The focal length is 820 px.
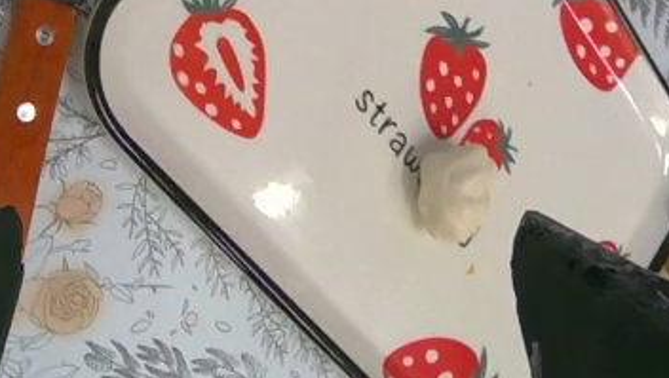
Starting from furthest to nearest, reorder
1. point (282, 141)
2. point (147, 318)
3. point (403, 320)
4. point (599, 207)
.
point (599, 207) > point (403, 320) > point (282, 141) > point (147, 318)

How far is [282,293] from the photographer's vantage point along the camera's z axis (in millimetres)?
363

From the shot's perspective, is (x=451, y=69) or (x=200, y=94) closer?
(x=200, y=94)

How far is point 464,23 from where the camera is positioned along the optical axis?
430 mm

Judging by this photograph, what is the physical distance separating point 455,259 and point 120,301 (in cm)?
18.3

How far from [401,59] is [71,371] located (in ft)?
0.69

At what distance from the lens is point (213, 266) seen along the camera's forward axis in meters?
0.36

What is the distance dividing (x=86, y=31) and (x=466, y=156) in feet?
0.62

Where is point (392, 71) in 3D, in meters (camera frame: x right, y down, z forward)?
(0.028, -0.059, 0.406)

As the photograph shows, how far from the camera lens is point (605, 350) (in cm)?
10.9

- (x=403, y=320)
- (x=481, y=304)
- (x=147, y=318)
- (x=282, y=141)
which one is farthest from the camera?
(x=481, y=304)

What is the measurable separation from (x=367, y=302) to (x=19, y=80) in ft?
0.66

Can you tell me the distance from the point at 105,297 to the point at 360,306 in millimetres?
129

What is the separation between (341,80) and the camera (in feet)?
1.27

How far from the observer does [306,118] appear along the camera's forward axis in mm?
380

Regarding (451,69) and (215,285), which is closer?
(215,285)

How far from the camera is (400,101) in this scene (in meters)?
0.41

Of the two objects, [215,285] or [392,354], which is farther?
[392,354]

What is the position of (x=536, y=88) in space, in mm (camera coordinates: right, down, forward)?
(113, -57, 466)

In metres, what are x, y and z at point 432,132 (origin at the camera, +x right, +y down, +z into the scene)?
(0.049, -0.030, 0.424)

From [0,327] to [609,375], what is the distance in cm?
9.3

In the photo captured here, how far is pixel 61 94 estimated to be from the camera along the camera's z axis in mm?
317

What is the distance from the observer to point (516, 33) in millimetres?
452
